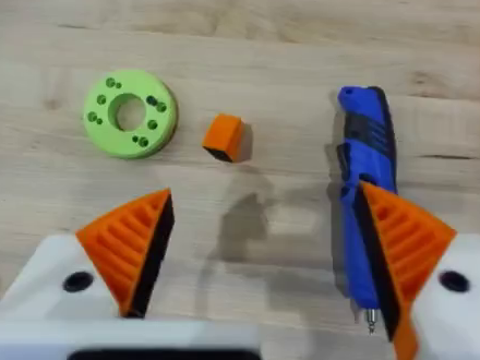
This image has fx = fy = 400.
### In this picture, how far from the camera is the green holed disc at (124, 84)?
roughly 39.4 centimetres

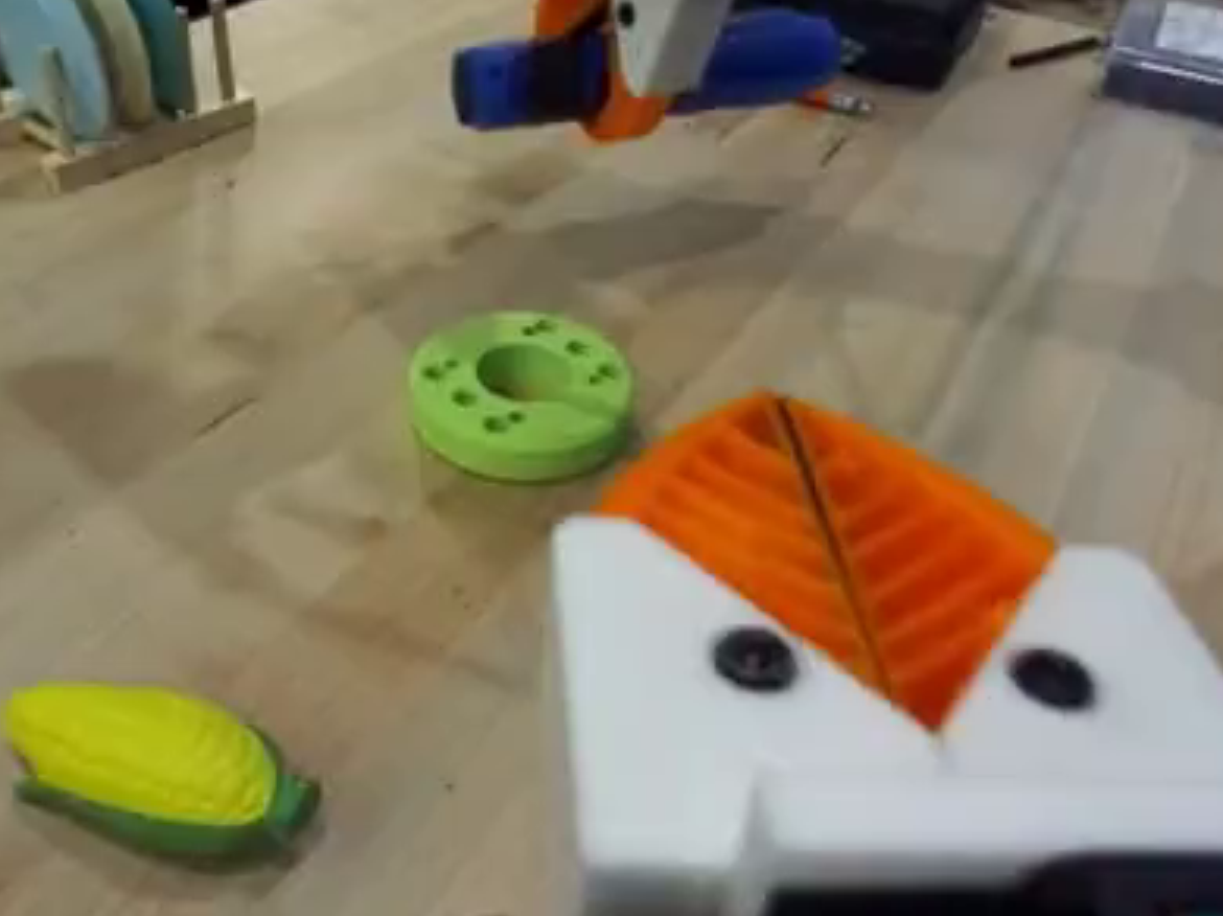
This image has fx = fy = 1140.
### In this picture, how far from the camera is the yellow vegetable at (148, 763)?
roughly 29.4 centimetres

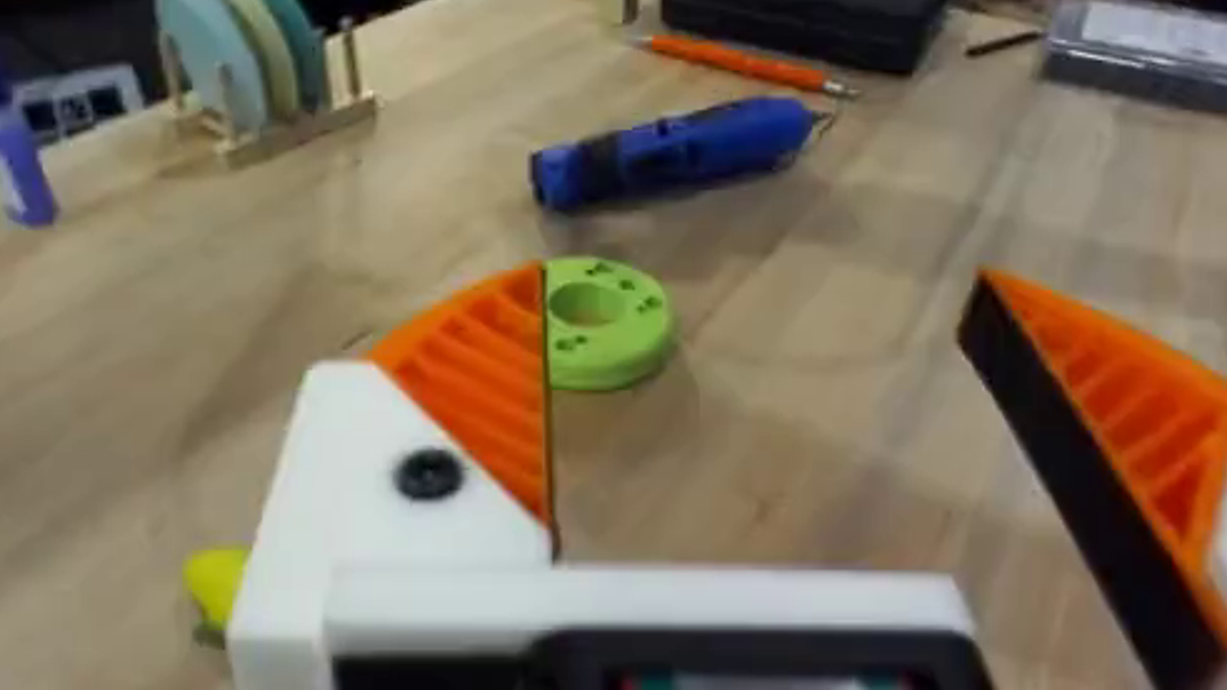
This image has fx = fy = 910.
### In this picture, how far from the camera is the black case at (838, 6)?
roughly 75.8 centimetres

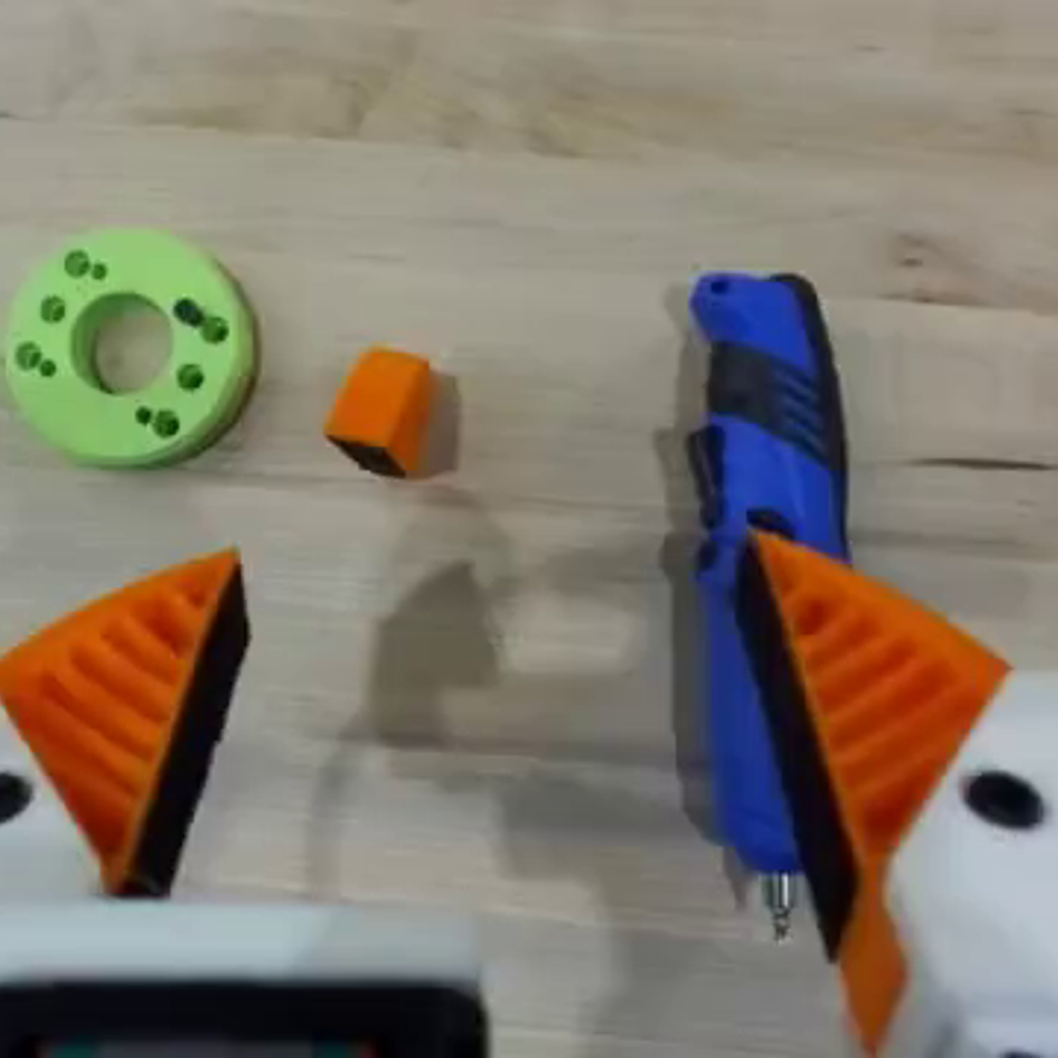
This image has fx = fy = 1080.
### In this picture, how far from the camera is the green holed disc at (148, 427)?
roughly 39.0 centimetres

